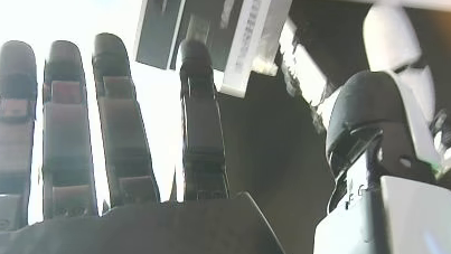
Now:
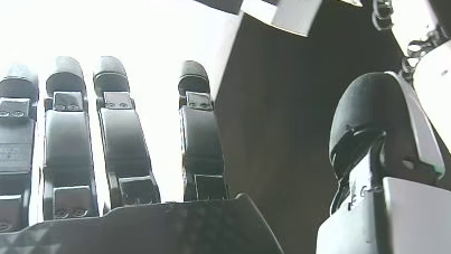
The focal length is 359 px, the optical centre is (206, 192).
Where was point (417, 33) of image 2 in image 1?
[316, 88]
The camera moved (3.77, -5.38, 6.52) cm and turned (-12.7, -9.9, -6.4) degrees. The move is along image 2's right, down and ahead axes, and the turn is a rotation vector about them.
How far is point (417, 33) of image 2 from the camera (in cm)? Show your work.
In image 1: (316, 88)
Lens distortion: too large to triangulate
Depth by eye ≈ 25.7 cm
